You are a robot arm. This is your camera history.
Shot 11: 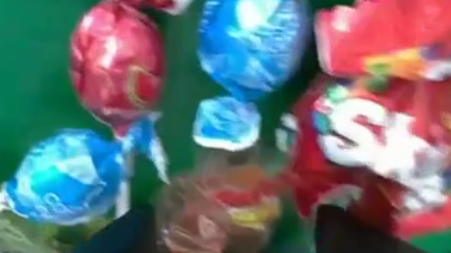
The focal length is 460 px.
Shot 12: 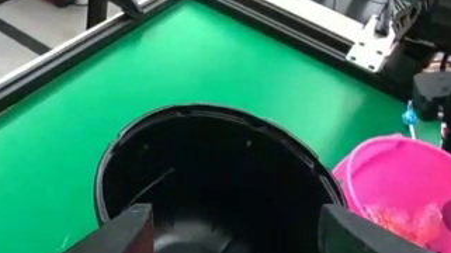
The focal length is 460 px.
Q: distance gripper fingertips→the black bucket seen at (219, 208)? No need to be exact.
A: 317 millimetres
